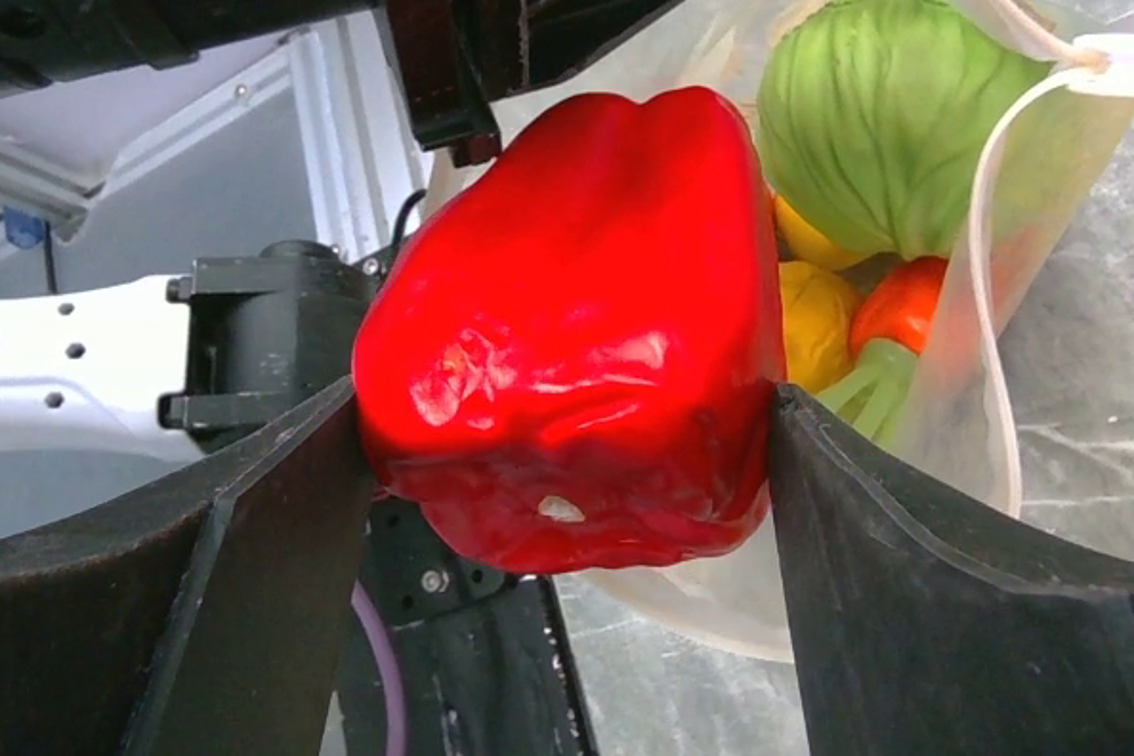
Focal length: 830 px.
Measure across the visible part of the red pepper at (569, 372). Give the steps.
Real size ≈ 8.3 cm
Opposite edges: (550, 107), (584, 569)
Apparent size = √((584 − 550)² + (569 − 107)²) = 463 px
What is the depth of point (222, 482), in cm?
9.4
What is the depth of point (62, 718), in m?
0.060
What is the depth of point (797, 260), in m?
0.316
